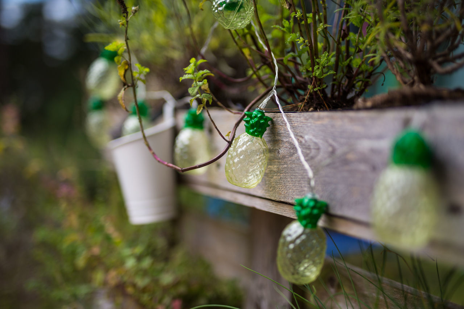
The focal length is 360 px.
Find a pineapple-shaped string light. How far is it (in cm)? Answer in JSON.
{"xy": [406, 195], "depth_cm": 17.6}
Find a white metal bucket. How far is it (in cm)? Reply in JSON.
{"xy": [147, 170], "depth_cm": 39.4}
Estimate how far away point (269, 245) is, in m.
0.38
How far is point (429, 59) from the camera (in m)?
0.21
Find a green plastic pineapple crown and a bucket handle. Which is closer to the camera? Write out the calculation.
Green plastic pineapple crown: at (411, 150), depth ≈ 17.8 cm
Bucket handle: at (167, 104), depth ≈ 42.1 cm
Depths: 17.8 < 42.1
Closer: green plastic pineapple crown
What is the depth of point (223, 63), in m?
0.48
